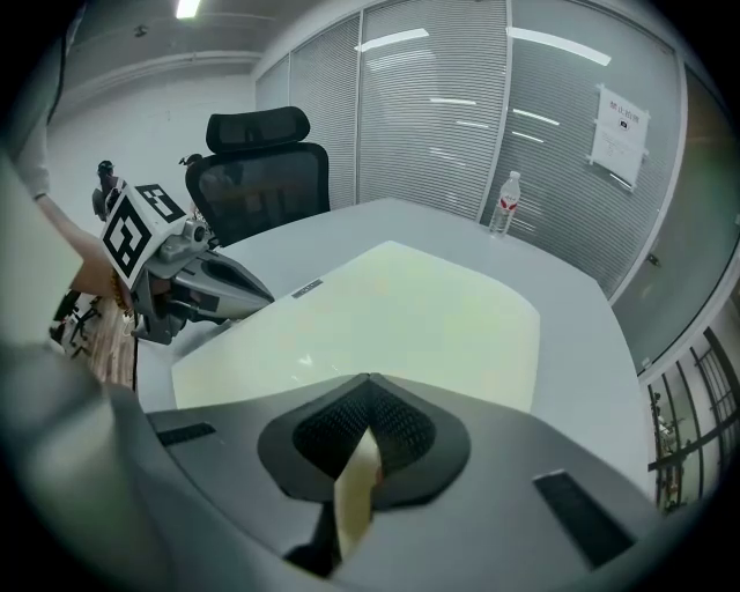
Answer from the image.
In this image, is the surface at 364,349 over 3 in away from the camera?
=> Yes.
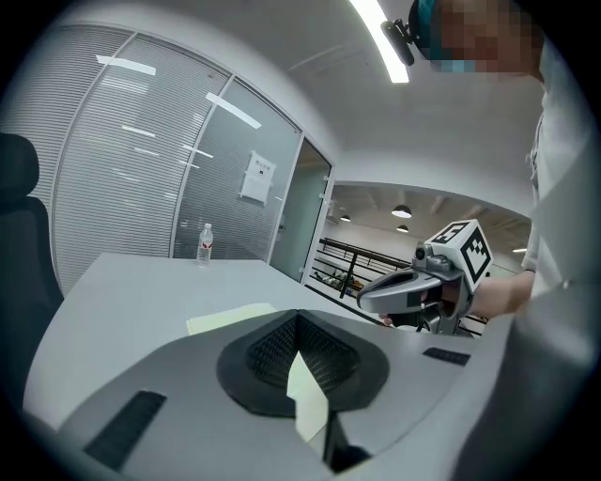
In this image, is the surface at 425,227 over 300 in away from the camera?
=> No.
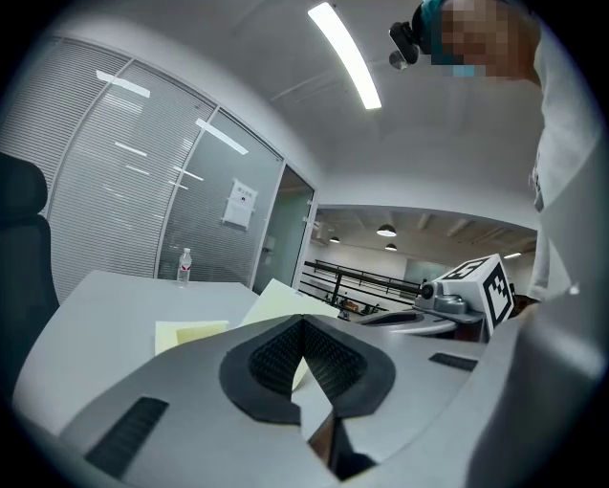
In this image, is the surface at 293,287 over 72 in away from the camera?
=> Yes.
